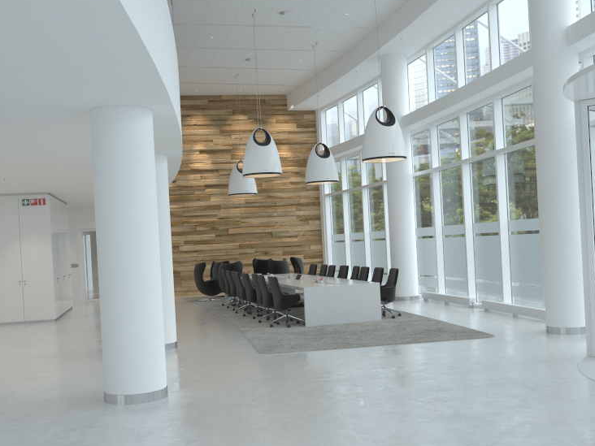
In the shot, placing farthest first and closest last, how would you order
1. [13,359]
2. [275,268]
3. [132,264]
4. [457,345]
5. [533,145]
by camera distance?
[275,268] → [533,145] → [13,359] → [457,345] → [132,264]

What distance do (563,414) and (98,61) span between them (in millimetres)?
4833

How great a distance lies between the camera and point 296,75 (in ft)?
72.8

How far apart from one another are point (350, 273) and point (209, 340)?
11692mm

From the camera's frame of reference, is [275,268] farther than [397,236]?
Yes

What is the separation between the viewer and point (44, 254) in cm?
1720

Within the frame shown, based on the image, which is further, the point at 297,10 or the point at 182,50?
the point at 182,50

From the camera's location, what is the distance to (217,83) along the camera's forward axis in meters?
22.7

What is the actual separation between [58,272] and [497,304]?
10808 mm

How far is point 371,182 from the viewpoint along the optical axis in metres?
21.6

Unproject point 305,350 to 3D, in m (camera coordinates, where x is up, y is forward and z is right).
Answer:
(-1.85, 10.40, 0.11)

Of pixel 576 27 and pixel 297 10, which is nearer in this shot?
pixel 576 27

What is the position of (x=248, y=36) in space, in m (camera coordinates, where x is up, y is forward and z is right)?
(4.58, 17.82, -1.21)

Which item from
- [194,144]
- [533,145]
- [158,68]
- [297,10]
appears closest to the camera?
[158,68]

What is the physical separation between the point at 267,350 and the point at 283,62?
11.9m

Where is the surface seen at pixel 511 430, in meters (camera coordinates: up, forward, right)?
(-1.65, 5.67, 1.70)

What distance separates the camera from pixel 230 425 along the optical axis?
6319 mm

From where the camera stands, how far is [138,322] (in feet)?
24.4

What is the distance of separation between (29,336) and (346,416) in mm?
9663

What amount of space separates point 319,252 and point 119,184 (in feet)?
58.6

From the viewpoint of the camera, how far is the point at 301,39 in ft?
60.2

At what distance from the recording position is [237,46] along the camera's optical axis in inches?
736

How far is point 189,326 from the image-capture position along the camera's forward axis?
1459 centimetres
